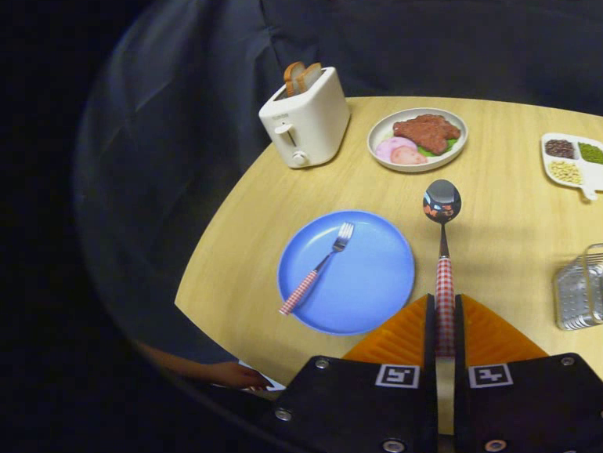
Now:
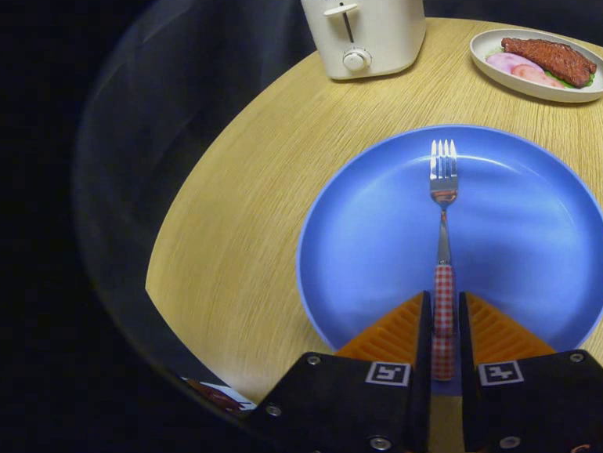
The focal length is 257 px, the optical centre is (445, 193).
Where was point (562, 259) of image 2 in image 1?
[397, 264]
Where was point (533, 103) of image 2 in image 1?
[402, 175]
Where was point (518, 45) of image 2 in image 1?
[403, 128]
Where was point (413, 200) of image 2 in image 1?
[330, 240]
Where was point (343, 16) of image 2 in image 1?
[286, 132]
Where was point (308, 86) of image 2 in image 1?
[275, 171]
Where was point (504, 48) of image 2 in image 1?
[394, 131]
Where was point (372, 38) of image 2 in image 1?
[306, 143]
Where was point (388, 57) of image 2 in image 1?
[319, 153]
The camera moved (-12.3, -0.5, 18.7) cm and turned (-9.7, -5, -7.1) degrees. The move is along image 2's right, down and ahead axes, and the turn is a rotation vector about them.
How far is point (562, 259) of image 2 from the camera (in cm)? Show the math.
In image 1: (397, 264)
Lens distortion: too large to triangulate
Depth by eye ≈ 15.4 cm
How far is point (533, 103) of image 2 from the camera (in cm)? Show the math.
In image 1: (402, 175)
Lens distortion: too large to triangulate
Depth by eye ≈ 25.7 cm
